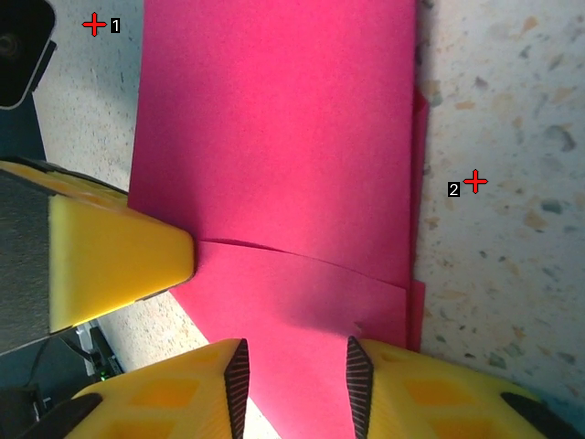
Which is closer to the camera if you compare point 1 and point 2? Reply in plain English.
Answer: In the depth comparison of point 1 and point 2, the closer one is point 2.
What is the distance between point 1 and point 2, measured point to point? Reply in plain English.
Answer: Point 1 and point 2 sit about 241 mm from each other.
